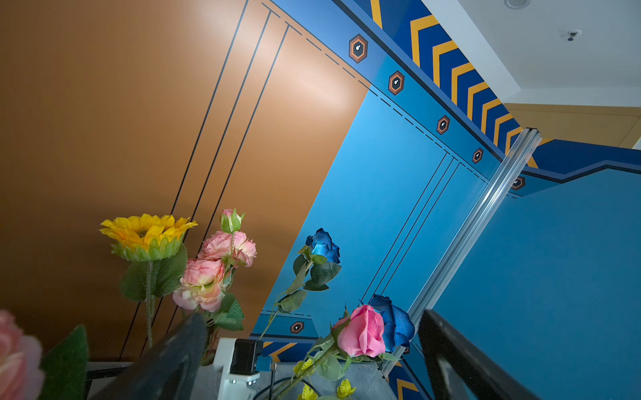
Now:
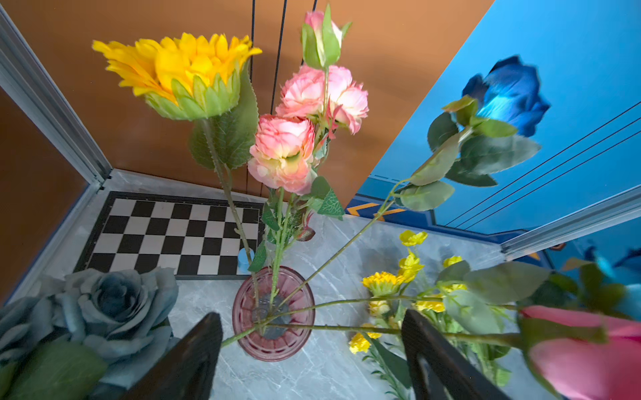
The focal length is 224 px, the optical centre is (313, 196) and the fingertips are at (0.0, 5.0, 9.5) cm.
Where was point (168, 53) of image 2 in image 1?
[156, 225]
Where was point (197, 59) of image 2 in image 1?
[169, 228]
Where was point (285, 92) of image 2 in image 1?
[207, 245]
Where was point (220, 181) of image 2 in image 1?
[147, 310]
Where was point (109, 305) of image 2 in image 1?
out of view
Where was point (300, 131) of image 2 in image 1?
[216, 266]
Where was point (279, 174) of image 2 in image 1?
[199, 294]
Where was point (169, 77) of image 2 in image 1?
[151, 238]
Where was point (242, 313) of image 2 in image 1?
out of view
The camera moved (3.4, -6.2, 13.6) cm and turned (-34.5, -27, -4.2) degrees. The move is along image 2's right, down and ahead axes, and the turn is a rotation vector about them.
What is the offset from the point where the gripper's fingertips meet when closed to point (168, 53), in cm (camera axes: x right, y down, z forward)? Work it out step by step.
In image 1: (156, 225)
Lens distortion: small
With the camera's turn undone = (156, 225) rotated by (34.5, 27, 4.2) degrees = (278, 79)
Disparity in x = 278 - 168 = 110 px
Pixels from centre = 278 - 313 = -35 px
Depth = (focal length * move right - pixels from centre * move ahead) / disparity = (224 * 3.4 - (-35) * 13.6) / 110 = (761.6 - (-476)) / 110 = 1237.6 / 110 = 11.3 cm
Right of the camera: about -7.3 cm
Down from the camera: about -6.7 cm
From the fingertips = (right, down, depth) - fingertips = (-7.3, -6.7, 11.3) - (0.0, 5.0, 9.5) = (-7.3, -11.7, 1.8) cm
Is that point where the fingertips would close? no
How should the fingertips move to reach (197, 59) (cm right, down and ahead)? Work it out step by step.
In image 1: (169, 228)
Lens distortion: small
With the camera's turn undone = (169, 228) rotated by (34.5, 27, 4.2) degrees = (289, 82)
Disparity in x = 289 - 197 = 92 px
Pixels from centre = 289 - 313 = -24 px
Depth = (focal length * move right - pixels from centre * move ahead) / disparity = (224 * 3.4 - (-24) * 13.6) / 92 = (761.6 - (-326.4)) / 92 = 1088 / 92 = 11.8 cm
Right of the camera: about -6.1 cm
Down from the camera: about -6.8 cm
From the fingertips = (right, down, depth) - fingertips = (-6.1, -6.8, 11.8) - (0.0, 5.0, 9.5) = (-6.1, -11.8, 2.3) cm
Is that point where the fingertips would close? no
